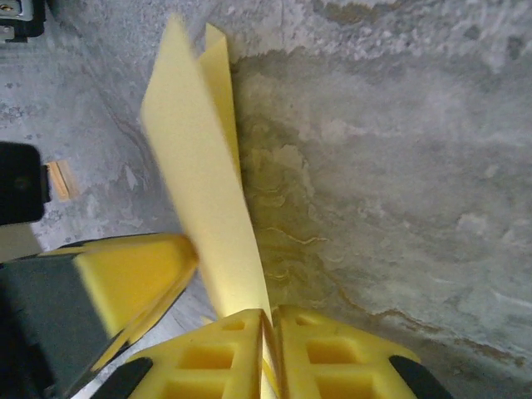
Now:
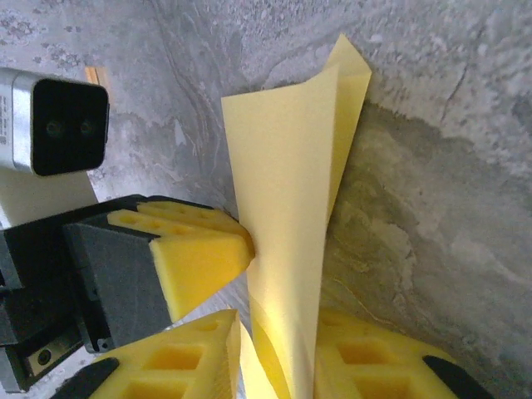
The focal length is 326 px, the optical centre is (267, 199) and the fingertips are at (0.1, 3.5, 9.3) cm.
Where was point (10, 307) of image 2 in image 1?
out of view
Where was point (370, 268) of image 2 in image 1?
[285, 197]
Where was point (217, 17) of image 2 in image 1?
[135, 56]
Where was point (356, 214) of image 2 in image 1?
[262, 155]
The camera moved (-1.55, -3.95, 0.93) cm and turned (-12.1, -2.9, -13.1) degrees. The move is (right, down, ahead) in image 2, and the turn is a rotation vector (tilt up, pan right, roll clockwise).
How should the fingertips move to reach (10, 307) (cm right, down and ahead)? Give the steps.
Same point in image 1: out of view, so can't triangulate
Depth by eye ≈ 12.1 cm
Right of the camera ≈ -9.7 cm
Down from the camera ≈ 4.0 cm
Offset = (right, down, depth) - fingertips = (-9.7, 4.0, 12.1) - (0.1, 3.5, 9.3) = (-9.8, 0.5, 2.8) cm
If I closed now, would that point be between the fingertips? no
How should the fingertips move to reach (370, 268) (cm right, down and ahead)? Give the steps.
Same point in image 1: (285, 197)
Lens distortion: small
Without the rotation = (285, 197) rotated by (12.1, 2.9, 13.1) degrees = (310, 134)
Disparity in y = 134 - 268 = -134 px
Pixels from centre = 134 - 199 = -65 px
Depth = (focal length * move down - pixels from centre * move ahead) / disparity = (326 * (-3.95) - (-65) * 0.93) / (-134) = (-1287.7 - (-60.45)) / (-134) = -1227.25 / (-134) = 9.2 cm
Right of the camera = (x - centre x) * depth / focal length = (370 - 267) * 9.2 / 326 = 2.9 cm
Down from the camera = (y - centre y) * depth / focal length = (268 - 199) * 9.2 / 326 = 1.9 cm
Offset = (right, down, depth) - fingertips = (2.9, 1.9, 9.2) - (0.1, 3.5, 9.3) = (2.8, -1.6, -0.1) cm
If I closed now, would that point be between the fingertips? maybe
